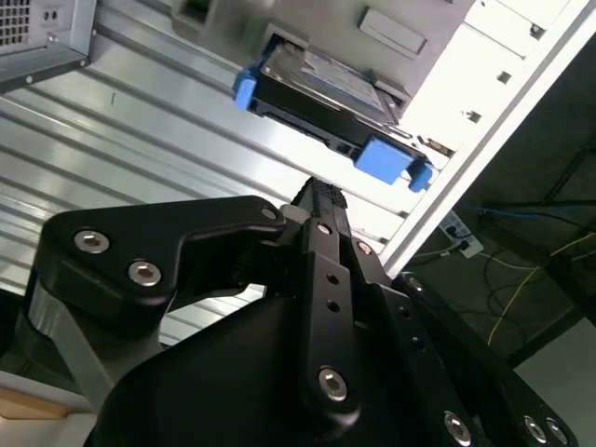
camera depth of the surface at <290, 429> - 6.2 cm.
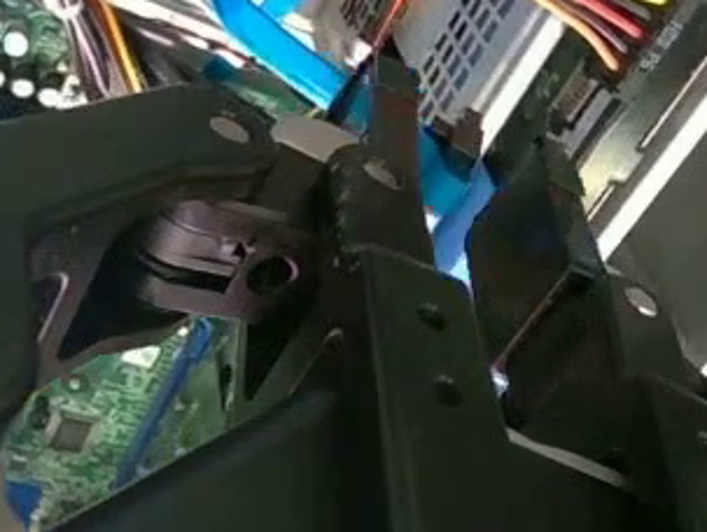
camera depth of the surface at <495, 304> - 14.0 cm.
